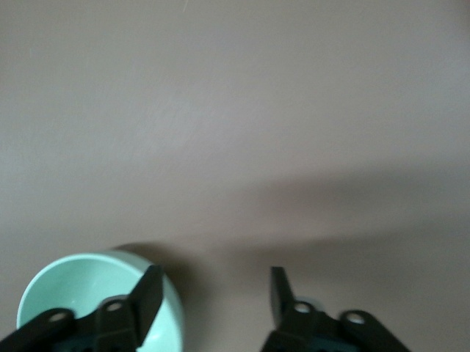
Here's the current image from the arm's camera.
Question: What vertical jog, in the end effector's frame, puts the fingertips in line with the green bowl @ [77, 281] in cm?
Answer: down 4 cm

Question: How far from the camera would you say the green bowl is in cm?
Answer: approx. 25 cm

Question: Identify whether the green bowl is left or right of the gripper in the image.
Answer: left

